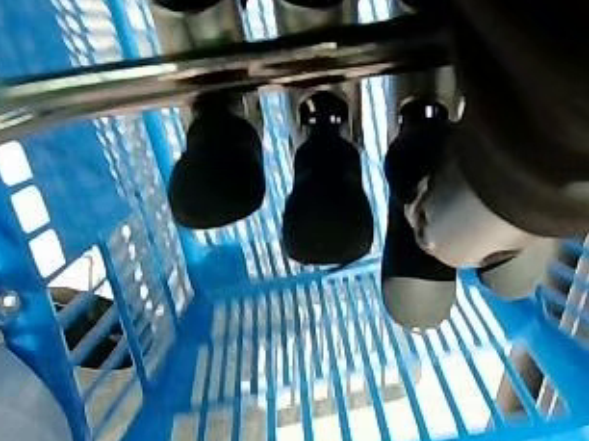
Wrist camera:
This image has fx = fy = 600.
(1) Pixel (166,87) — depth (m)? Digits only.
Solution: 0.121
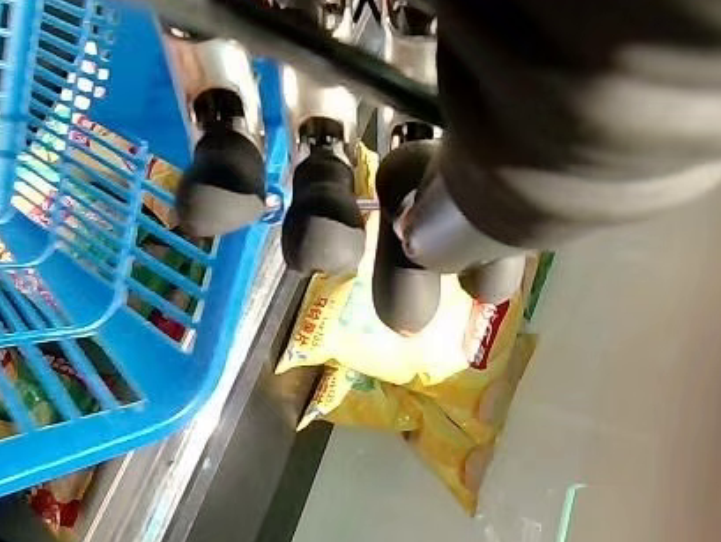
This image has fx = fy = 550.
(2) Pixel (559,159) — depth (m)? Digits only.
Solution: 0.064
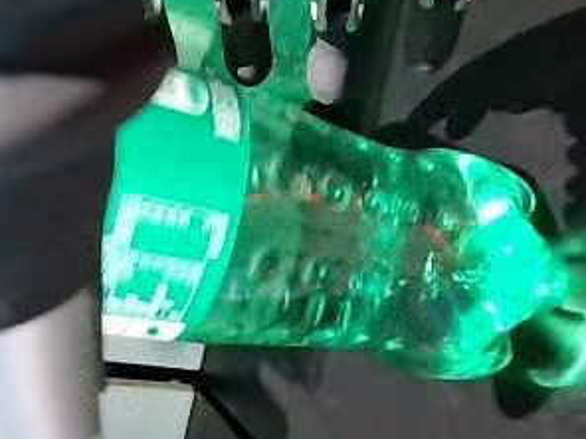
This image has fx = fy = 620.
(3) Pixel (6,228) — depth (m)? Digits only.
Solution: 0.057
